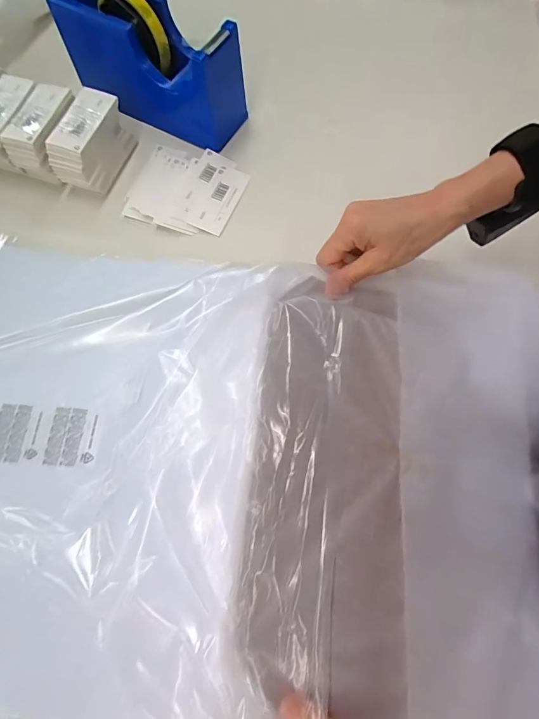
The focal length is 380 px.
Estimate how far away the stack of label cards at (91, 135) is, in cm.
42.9
